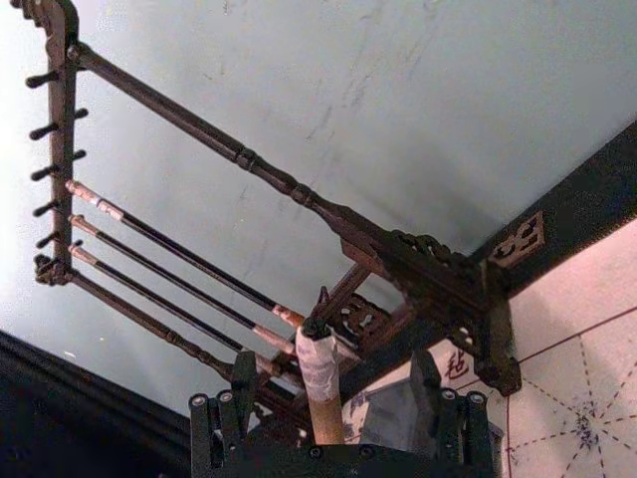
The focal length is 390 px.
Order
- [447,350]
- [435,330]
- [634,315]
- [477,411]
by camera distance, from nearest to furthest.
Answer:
[477,411]
[634,315]
[447,350]
[435,330]

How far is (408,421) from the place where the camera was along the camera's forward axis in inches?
7.53

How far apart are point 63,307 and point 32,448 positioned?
335mm

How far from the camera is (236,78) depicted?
330mm

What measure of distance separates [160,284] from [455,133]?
0.468 metres

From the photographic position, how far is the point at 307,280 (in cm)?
47.4

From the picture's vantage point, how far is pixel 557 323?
0.716 feet

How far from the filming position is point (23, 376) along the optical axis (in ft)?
2.868

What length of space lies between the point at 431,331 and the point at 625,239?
0.169m

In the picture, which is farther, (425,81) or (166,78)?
(166,78)

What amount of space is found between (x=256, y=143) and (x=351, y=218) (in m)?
0.164

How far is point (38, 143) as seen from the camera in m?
0.467

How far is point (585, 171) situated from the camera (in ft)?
0.893

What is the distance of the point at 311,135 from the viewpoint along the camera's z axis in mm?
345

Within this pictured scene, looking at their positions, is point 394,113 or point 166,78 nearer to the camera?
point 394,113

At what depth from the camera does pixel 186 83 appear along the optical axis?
0.346 m

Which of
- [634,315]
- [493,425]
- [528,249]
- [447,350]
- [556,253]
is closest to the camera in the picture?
[634,315]

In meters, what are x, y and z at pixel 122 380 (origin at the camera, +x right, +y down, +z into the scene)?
(-0.447, 0.328, 0.900)

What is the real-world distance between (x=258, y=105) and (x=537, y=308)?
0.871ft

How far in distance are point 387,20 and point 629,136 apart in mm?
176

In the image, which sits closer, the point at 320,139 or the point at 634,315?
the point at 634,315

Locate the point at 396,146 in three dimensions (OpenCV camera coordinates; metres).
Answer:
(0.067, -0.077, 0.327)

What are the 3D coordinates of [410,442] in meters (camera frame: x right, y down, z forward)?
(0.045, 0.096, 0.184)
